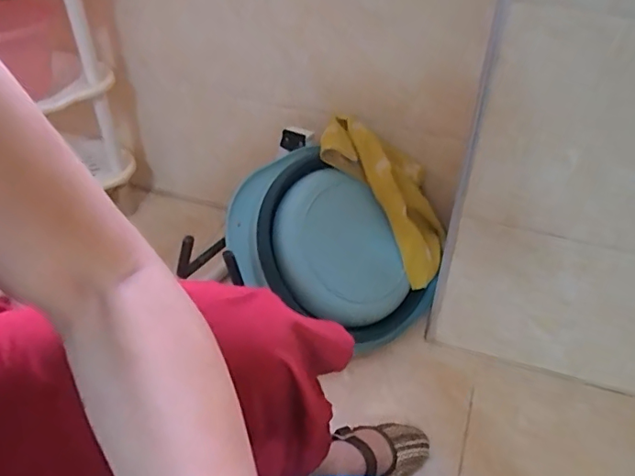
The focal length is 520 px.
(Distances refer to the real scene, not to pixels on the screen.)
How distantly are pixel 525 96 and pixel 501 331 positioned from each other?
41.6cm

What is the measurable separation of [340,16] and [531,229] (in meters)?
0.50

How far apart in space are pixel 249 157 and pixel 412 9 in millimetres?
444

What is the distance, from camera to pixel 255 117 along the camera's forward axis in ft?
3.55

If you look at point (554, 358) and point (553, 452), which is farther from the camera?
point (554, 358)

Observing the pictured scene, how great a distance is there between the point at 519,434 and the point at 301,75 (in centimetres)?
73.8

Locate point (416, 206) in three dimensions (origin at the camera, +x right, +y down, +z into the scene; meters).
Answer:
(0.187, -0.059, 0.971)

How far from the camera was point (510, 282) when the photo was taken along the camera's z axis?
811 mm

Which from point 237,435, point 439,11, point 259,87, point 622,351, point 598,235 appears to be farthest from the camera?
point 259,87

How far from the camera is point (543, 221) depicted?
726 millimetres

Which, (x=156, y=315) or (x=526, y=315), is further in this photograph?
(x=526, y=315)

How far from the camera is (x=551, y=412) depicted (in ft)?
2.67

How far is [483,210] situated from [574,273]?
175 mm

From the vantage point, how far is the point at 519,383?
0.85 m

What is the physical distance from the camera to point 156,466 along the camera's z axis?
0.857 feet

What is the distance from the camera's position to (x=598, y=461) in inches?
29.52

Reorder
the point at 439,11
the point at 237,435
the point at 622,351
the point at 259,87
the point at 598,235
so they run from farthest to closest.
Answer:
1. the point at 259,87
2. the point at 439,11
3. the point at 622,351
4. the point at 598,235
5. the point at 237,435

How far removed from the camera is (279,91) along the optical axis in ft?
3.38

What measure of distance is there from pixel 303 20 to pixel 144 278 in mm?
781

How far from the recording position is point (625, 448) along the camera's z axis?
2.526ft

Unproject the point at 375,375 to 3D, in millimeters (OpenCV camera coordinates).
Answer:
(99, 232, 870)

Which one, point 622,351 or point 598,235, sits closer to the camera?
point 598,235

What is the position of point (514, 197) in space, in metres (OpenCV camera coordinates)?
(0.280, -0.058, 0.722)
